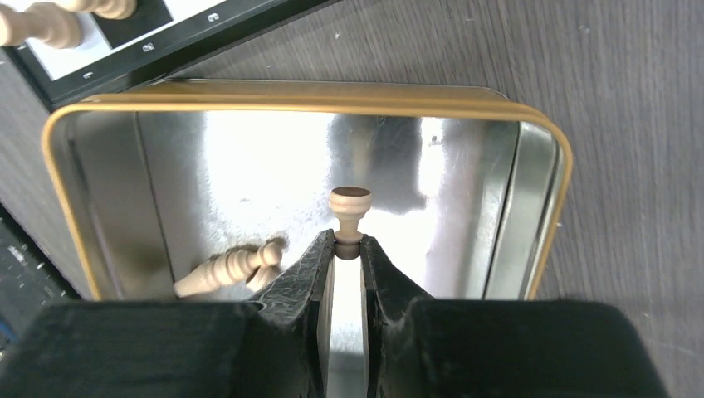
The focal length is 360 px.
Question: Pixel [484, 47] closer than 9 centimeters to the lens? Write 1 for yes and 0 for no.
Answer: 0

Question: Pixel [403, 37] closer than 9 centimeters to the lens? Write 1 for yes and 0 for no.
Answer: 0

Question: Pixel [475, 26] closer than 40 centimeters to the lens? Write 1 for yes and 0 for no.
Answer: 1

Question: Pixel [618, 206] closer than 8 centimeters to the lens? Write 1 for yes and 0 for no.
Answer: 0

